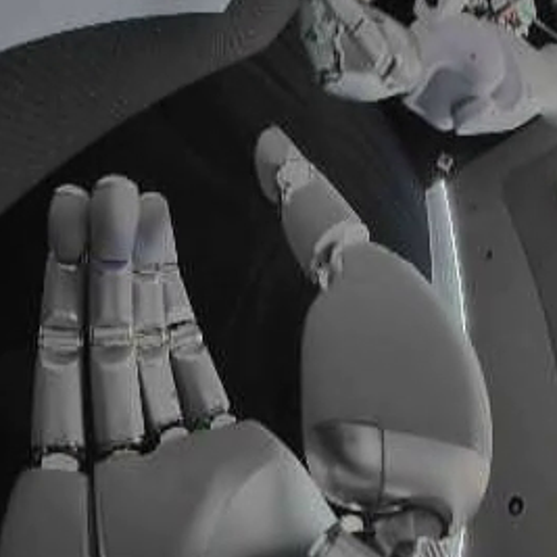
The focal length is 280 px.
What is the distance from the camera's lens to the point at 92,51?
0.17m

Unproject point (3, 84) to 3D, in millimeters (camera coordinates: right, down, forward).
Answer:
(-171, -99, 104)

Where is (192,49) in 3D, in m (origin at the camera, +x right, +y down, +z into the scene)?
(-0.113, -0.260, 0.332)

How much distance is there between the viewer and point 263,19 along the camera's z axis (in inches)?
18.61

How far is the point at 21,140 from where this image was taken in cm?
15.7

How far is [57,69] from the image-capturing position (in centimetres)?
14.4

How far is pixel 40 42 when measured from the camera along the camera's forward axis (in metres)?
0.11

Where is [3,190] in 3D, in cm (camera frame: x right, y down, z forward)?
(-24.7, -6.2, 17.0)

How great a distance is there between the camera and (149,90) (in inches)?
12.40

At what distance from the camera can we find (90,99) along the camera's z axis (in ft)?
0.70

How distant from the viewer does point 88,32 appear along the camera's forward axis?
0.15 metres

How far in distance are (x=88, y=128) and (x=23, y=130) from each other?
10.4cm

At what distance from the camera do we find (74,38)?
138 mm
